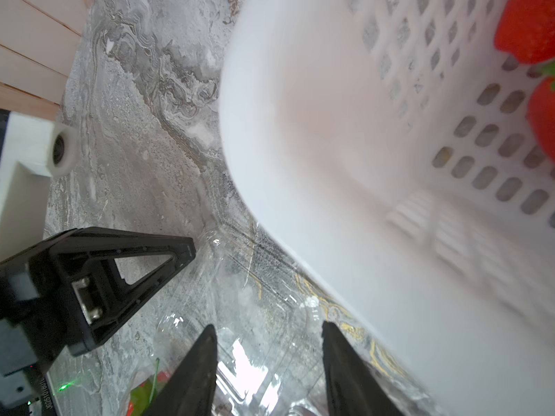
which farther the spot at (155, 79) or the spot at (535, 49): spot at (155, 79)
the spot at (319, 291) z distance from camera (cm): 14.8
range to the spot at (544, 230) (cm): 10.4
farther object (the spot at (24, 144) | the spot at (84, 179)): spot at (84, 179)
